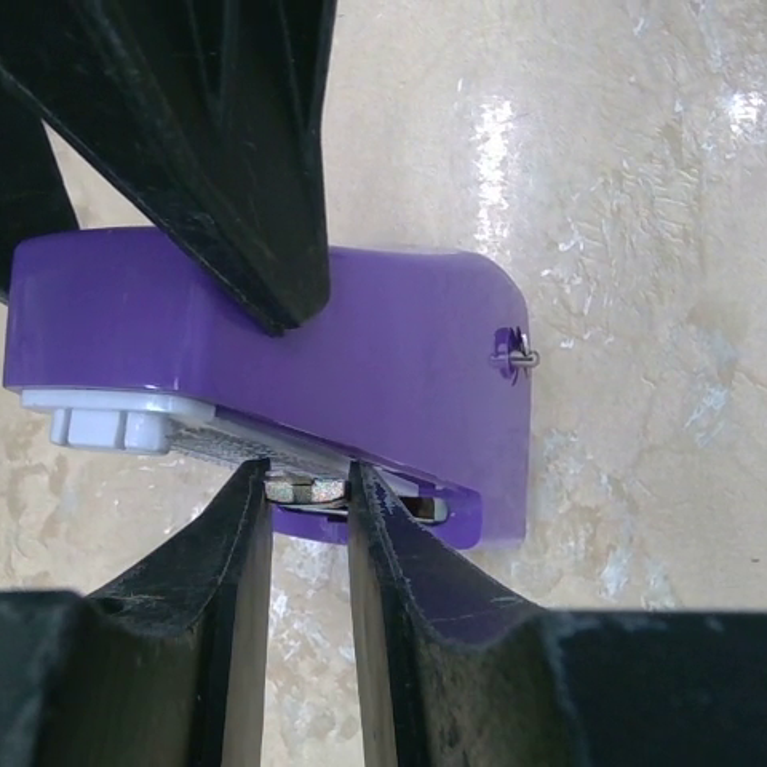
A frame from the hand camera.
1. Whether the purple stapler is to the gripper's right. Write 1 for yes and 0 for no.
1
